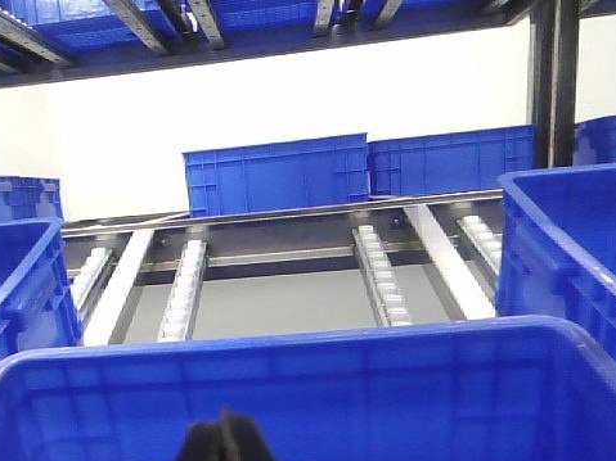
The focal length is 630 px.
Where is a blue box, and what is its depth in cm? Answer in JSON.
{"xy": [309, 172], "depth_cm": 139.9}
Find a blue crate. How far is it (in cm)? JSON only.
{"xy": [489, 420], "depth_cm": 47.7}
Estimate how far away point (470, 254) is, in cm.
100.0
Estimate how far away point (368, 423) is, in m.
0.49
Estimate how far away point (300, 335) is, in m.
0.46
